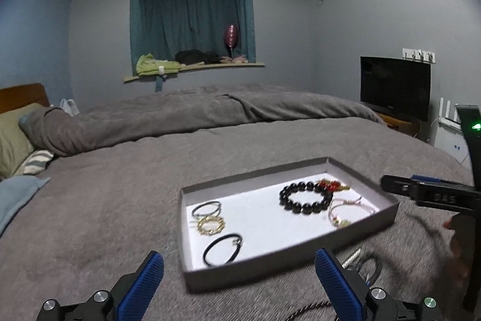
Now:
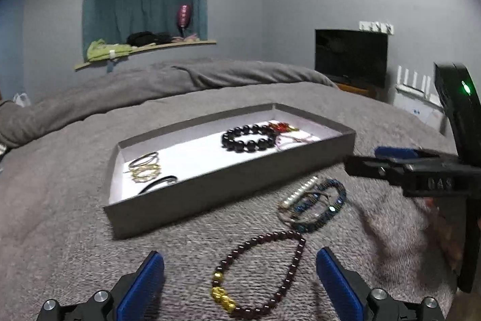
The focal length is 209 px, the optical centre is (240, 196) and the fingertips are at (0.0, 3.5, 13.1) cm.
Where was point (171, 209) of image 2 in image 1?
[242, 276]
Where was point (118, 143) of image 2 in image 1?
[181, 189]
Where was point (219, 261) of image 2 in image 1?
out of view
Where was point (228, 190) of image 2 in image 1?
[289, 263]
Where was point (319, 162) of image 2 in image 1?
[365, 233]
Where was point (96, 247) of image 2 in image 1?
[173, 299]
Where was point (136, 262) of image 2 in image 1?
[210, 317]
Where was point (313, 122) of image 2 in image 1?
[362, 184]
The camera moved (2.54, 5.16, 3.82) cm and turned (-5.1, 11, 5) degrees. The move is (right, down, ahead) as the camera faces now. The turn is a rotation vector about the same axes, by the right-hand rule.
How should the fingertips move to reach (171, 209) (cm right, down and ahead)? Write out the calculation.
In image 1: (242, 276)
Lens distortion: too large to triangulate
Estimated depth ≈ 16.2 cm
Right of the camera ≈ -5.6 cm
Down from the camera ≈ 1.0 cm
Offset = (right, down, depth) - fingertips = (-5.6, 1.0, 16.2) - (0.0, 3.5, 13.1) = (-5.6, -2.5, 3.1) cm
Is that point where the fingertips would close? no
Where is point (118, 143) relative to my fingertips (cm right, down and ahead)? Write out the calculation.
In image 1: (181, 189)
Lens distortion: too large to triangulate
Estimated depth ≈ 27.4 cm
Right of the camera ≈ -18.7 cm
Down from the camera ≈ -8.1 cm
Offset = (right, down, depth) - fingertips = (-18.7, -8.1, 27.4) - (0.0, 3.5, 13.1) = (-18.7, -11.6, 14.3) cm
Is that point where the fingertips would close? no
